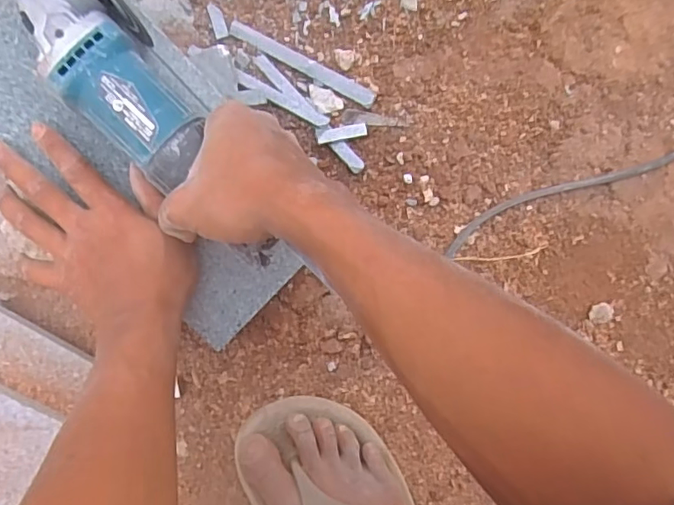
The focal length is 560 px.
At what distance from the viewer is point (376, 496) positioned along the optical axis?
0.46 meters

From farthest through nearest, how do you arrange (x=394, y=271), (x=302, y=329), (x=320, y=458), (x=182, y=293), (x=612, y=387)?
(x=302, y=329), (x=320, y=458), (x=182, y=293), (x=394, y=271), (x=612, y=387)

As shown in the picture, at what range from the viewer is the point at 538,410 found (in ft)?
0.79

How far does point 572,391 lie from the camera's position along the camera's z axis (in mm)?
238

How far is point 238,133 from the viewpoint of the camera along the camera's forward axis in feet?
1.16

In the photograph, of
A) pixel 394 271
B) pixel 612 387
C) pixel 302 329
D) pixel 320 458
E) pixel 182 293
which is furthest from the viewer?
pixel 302 329

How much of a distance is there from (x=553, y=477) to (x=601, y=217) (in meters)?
0.35

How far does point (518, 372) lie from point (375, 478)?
26.3cm

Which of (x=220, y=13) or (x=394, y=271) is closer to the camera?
(x=394, y=271)

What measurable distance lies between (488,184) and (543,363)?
30.2cm

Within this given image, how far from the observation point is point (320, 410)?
47.7cm

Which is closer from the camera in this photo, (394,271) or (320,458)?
(394,271)

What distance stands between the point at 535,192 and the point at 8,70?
0.46 metres

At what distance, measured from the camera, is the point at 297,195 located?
32.0 cm

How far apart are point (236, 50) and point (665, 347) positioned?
0.48m

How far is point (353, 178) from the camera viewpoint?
20.66 inches

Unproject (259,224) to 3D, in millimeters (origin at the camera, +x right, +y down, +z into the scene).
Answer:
(-47, -17, 333)

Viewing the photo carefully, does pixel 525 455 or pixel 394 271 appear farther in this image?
pixel 394 271

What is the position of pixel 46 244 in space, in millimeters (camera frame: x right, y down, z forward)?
(-216, -6, 406)

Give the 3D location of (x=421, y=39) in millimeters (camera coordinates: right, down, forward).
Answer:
(79, -201, 530)

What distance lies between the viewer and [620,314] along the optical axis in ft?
1.74

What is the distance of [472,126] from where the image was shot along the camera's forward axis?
20.55 inches

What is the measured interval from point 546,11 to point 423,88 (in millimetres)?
137
